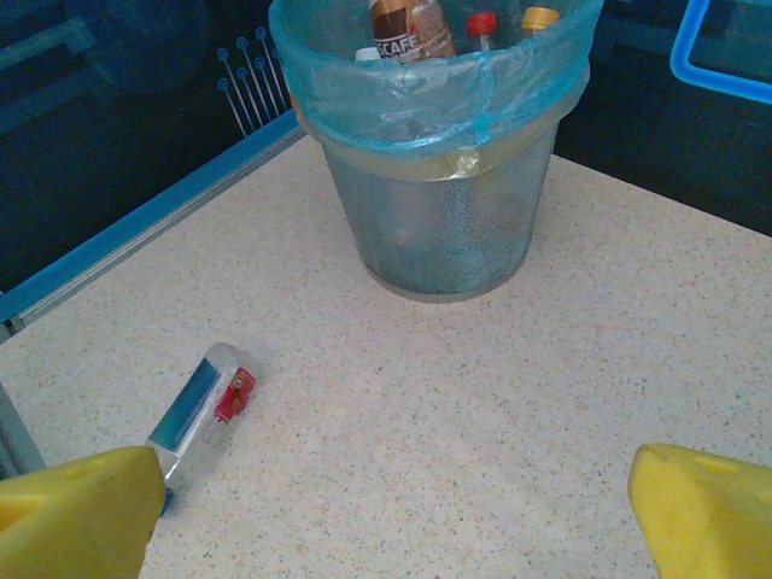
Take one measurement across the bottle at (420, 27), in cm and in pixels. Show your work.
Actual size ≈ 5.8 cm
Edges: (374, 34), (447, 23)
Apparent size = sqrt((447 - 374)^2 + (34 - 23)^2) = 74 px
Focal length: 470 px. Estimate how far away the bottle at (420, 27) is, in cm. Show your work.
Distance from the camera = focal length * actual size / apparent size = 470 * 5.8 / 74 = 36.8 cm
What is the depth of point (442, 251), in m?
0.460
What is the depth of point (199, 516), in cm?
42.1
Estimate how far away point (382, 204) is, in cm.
42.3
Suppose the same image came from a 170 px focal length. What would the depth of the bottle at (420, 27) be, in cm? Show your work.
Distance from the camera = focal length * actual size / apparent size = 170 * 5.8 / 74 = 13.3 cm
